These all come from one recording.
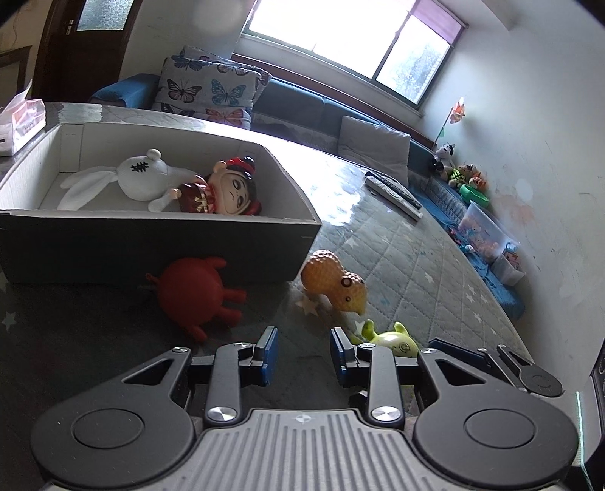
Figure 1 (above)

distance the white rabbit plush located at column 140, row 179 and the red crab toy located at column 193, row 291 14.4 centimetres
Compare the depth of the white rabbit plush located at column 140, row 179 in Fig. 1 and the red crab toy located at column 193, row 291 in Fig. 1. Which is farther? the white rabbit plush
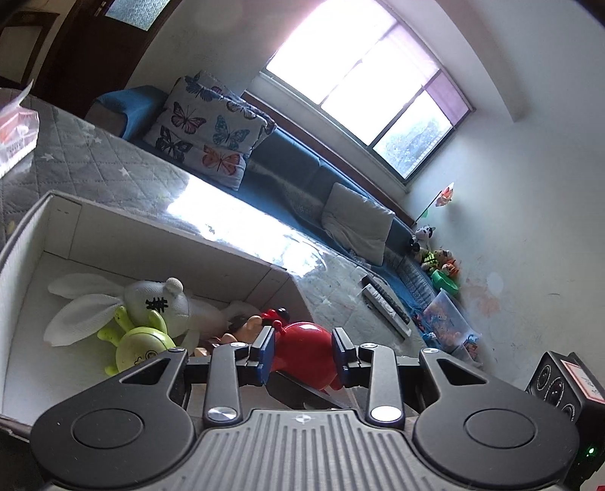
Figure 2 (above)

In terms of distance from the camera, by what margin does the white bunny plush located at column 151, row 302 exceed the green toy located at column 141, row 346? 3.4 centimetres
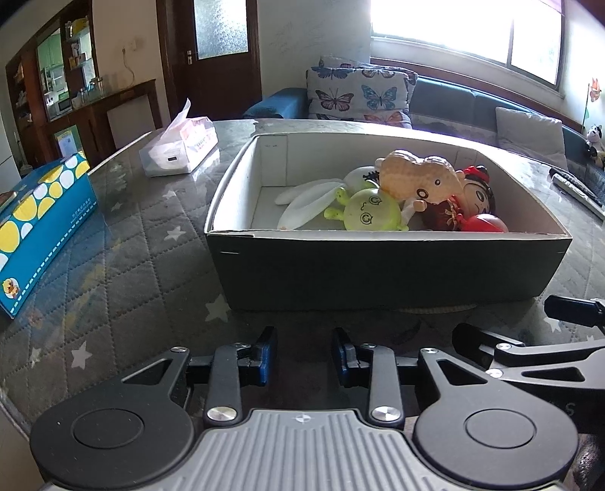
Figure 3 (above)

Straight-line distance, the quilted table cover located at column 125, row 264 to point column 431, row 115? 184.7 centimetres
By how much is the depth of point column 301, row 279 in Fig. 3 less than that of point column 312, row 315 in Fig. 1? 8.5 centimetres
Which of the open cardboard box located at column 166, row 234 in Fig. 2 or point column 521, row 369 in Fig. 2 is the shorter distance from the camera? the open cardboard box located at column 166, row 234 in Fig. 2
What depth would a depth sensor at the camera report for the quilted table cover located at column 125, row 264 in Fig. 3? 23.4 centimetres
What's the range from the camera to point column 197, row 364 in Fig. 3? 9.2 centimetres
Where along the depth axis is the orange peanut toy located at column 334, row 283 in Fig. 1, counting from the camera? 24.4 centimetres
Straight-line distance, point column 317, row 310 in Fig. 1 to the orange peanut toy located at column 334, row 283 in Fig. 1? 3.4 centimetres
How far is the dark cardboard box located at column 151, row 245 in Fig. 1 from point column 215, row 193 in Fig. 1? 10.5 centimetres
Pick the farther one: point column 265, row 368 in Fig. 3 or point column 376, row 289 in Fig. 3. point column 376, row 289 in Fig. 3
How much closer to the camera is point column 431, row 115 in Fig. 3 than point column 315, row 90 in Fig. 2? 73.7 centimetres
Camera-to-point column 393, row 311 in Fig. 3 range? 19.4 centimetres
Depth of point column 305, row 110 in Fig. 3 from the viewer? 143.5 centimetres
